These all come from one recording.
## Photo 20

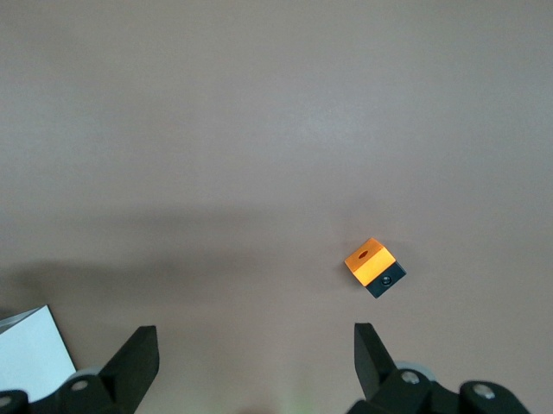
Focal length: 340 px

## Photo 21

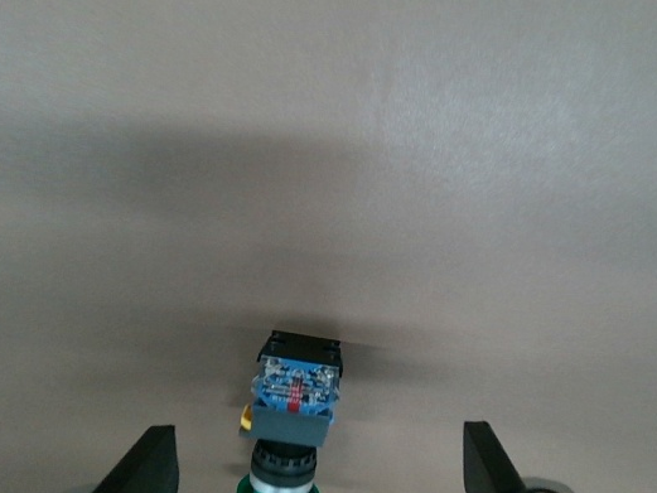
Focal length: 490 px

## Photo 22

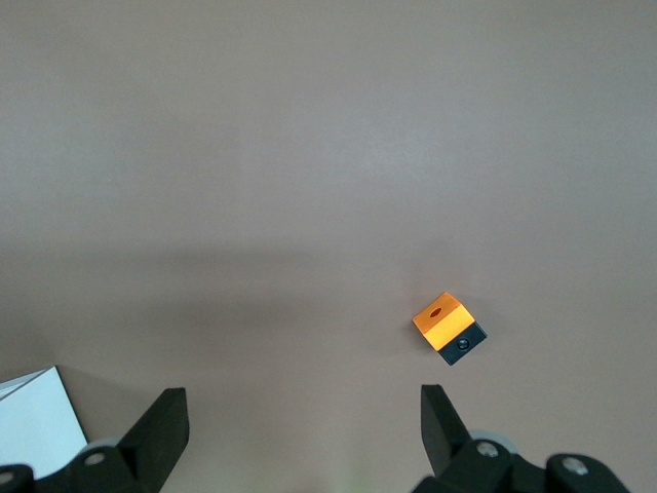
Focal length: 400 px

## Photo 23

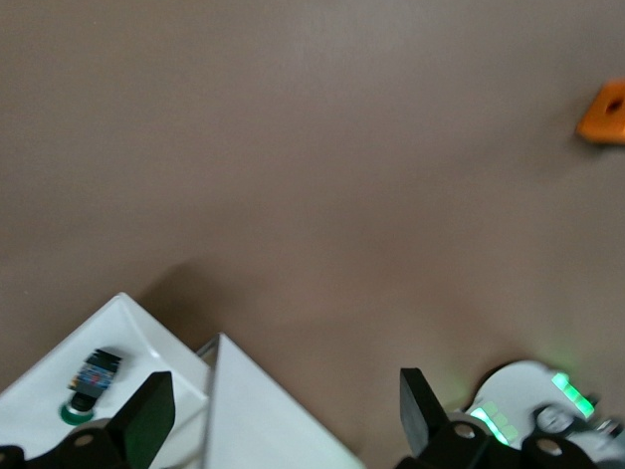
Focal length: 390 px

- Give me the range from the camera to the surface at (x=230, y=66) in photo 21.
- Maybe 20.3 centimetres.
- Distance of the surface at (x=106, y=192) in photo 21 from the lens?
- Estimated at 21.6 centimetres.
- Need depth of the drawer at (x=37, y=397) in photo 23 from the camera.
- Close to 43.7 centimetres.
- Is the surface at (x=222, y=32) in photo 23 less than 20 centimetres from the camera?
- No
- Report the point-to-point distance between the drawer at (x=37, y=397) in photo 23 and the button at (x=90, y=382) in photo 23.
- Estimated: 7.6 centimetres.
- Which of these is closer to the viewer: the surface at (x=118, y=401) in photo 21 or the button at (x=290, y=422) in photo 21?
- The nearer one is the button at (x=290, y=422) in photo 21.
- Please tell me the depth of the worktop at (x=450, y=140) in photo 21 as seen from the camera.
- Approximately 20.4 centimetres.
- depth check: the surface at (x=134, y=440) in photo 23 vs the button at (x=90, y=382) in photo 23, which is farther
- The button at (x=90, y=382) in photo 23, it's more distant.
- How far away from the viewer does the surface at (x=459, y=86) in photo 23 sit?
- Around 50.3 centimetres.
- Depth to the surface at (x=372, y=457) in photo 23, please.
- Roughly 66.9 centimetres from the viewpoint.
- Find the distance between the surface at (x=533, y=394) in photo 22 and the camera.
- It's about 66.7 centimetres away.
